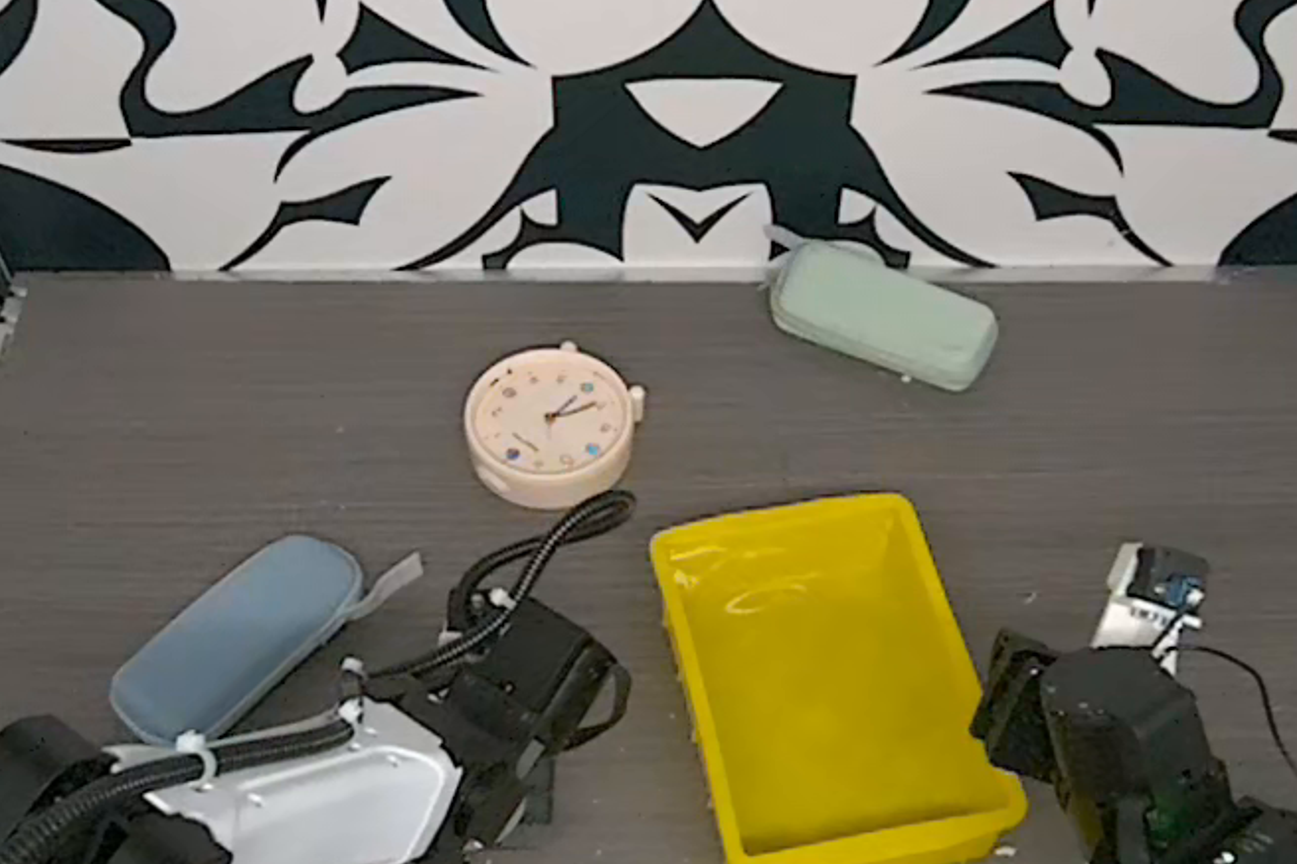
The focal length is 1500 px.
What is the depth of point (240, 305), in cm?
126.9
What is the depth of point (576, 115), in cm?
116.4
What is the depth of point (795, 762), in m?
0.953
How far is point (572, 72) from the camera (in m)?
1.135
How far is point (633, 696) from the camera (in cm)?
79.1
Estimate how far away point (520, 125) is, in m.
1.162
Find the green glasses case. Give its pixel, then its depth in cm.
(934, 337), 116.8 cm
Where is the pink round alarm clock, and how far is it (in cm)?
(550, 428), 110.7 cm
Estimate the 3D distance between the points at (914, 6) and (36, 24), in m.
0.644
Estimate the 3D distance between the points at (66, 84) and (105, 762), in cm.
77.1
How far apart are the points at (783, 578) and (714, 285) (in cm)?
30.7
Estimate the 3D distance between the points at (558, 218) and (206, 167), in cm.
28.4
